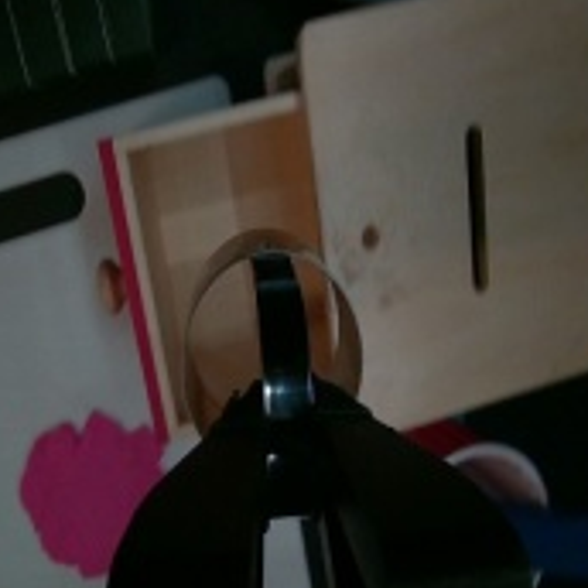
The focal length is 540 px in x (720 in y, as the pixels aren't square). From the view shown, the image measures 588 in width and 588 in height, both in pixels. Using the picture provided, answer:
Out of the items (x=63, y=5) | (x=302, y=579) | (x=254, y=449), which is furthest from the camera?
(x=302, y=579)

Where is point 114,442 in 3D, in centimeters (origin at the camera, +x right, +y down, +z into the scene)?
(-12.5, 7.7, 35.9)

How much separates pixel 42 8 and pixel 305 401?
0.25 m

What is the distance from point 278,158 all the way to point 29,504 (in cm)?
24.5

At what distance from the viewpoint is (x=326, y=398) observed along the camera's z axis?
122 mm

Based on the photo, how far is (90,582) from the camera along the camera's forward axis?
37.0 cm

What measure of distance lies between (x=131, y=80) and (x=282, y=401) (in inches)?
10.23

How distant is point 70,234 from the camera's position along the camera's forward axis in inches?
13.09

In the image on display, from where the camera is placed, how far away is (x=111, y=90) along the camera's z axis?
326mm

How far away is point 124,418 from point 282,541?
0.14 m

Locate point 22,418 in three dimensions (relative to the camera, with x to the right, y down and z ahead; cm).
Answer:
(-18.2, 6.2, 34.2)

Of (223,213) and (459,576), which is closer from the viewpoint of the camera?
(459,576)

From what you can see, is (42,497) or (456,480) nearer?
(456,480)

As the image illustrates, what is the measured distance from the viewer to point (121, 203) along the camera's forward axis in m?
0.27

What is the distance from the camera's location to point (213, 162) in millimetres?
337

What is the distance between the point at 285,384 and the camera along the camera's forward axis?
118 millimetres

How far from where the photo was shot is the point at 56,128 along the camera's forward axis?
1.056ft

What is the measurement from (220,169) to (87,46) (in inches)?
3.65

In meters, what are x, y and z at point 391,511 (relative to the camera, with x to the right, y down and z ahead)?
(0.015, 0.025, 0.080)

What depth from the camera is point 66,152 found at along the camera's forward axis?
325mm

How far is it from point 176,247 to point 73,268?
0.220 ft

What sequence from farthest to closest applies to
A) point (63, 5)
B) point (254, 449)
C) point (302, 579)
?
point (302, 579), point (63, 5), point (254, 449)
